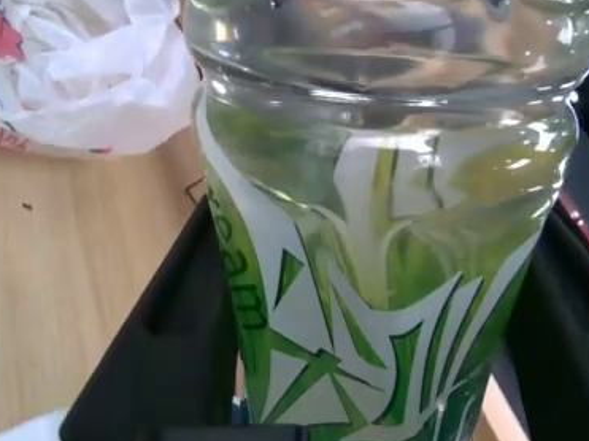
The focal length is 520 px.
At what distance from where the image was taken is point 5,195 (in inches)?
11.05

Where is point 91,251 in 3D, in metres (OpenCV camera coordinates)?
(-0.122, 0.018, 0.324)

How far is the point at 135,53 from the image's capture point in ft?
1.26

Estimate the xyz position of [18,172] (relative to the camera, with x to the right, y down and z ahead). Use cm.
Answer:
(-15.3, -2.7, 30.0)

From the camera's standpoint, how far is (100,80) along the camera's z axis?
1.176 ft

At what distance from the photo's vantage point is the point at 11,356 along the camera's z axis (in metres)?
0.23

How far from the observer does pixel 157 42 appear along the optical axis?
1.338ft

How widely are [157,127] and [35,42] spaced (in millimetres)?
128

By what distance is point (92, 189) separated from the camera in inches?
14.28

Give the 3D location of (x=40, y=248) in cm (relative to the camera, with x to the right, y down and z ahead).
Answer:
(-13.3, 1.4, 28.4)

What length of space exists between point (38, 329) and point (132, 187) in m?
0.18

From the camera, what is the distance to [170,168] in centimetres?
50.8

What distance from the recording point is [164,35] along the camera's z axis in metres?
0.42

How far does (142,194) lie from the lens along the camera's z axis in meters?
0.43

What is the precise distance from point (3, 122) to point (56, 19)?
8.34 inches
